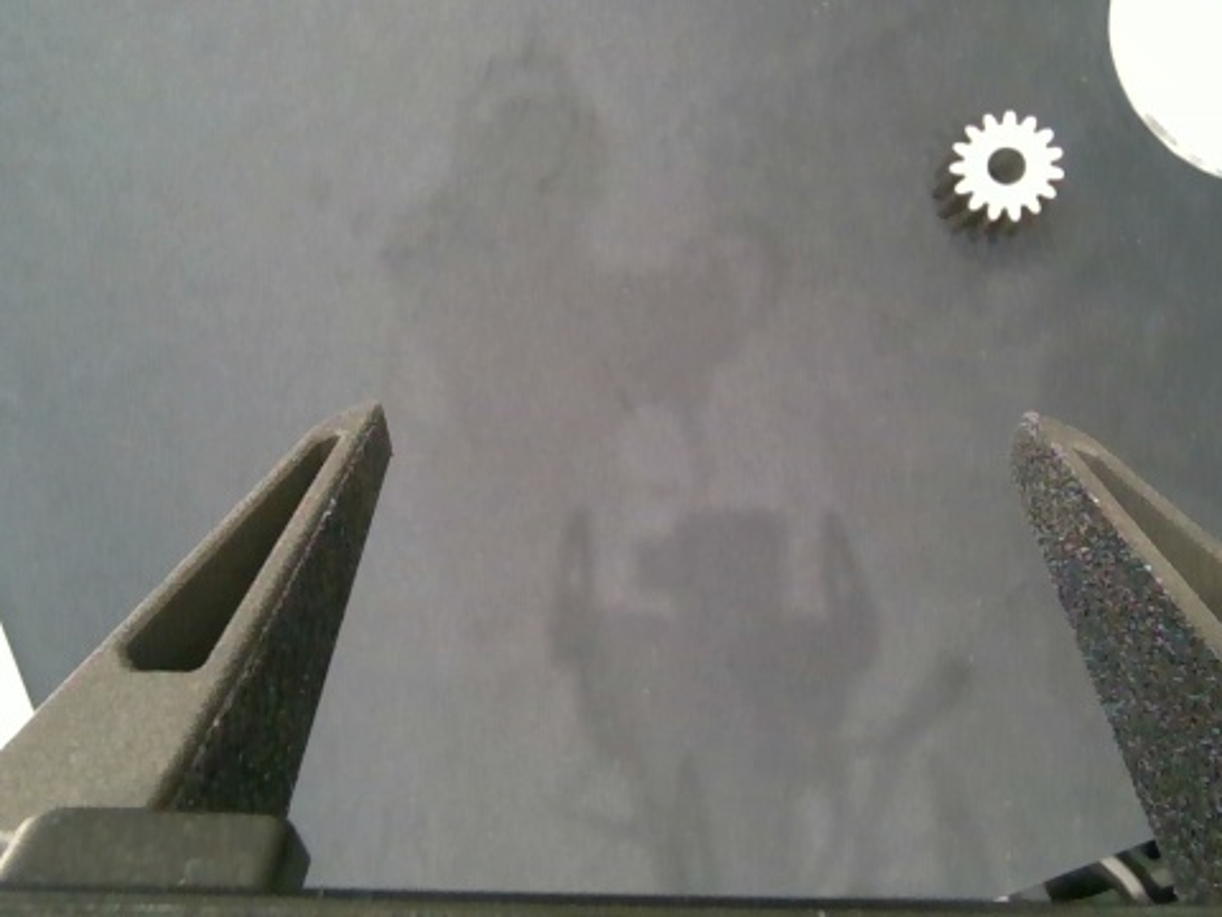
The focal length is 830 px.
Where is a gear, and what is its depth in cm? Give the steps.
Position in the image: (996, 182)
Edges: (945, 170), (1060, 170)
Span in pixels = 1060 - 945 = 115 px
Real span ~ 4.3 cm
Depth = focal length * real span / span in pixels = 830 * 4.3 / 115 = 31.0 cm
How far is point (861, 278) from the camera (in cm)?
34.4
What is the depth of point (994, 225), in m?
0.338
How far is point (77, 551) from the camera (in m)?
0.364
